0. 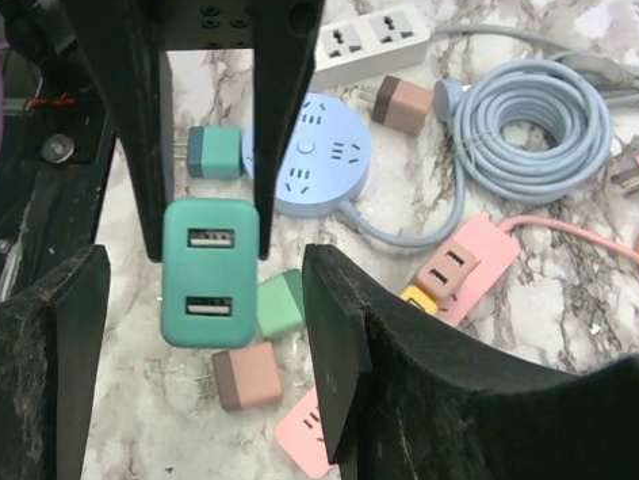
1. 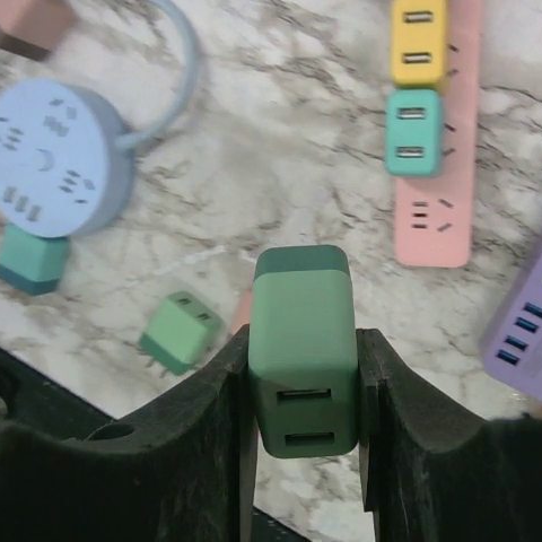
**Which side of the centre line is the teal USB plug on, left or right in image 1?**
Right

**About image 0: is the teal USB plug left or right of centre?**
Left

